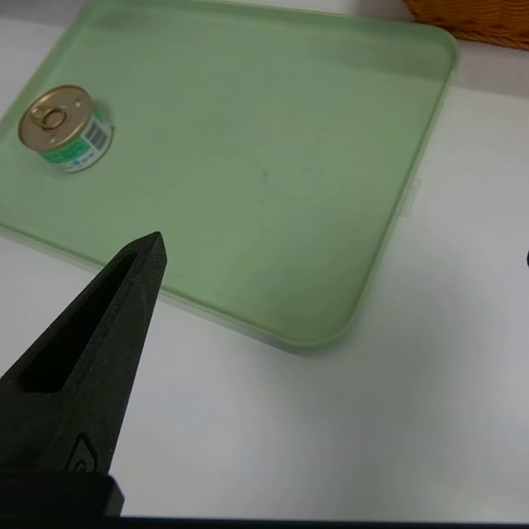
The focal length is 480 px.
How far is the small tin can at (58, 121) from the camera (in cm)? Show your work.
Actual span ~ 7.5 cm
Endpoints: (36, 99), (97, 160)
Apparent span = sqrt((97 - 36)**2 + (160 - 99)**2) = 86 px
Depth = focal length * actual span / apparent span = 480 * 7.5 / 86 = 41.9 cm
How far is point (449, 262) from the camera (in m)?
0.30
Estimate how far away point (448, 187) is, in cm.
32.0
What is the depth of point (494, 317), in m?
0.28
